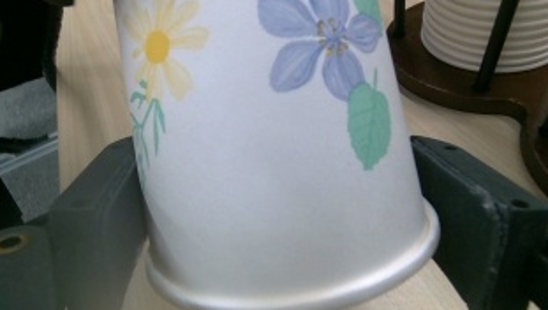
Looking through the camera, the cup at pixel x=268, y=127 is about 2.1 inches away.
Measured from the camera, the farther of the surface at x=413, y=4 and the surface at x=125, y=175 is the surface at x=413, y=4.
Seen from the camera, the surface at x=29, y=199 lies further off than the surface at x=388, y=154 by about 40.1 inches.
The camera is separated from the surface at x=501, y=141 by 7.6 inches.
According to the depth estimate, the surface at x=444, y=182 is 2.8 inches from the camera.
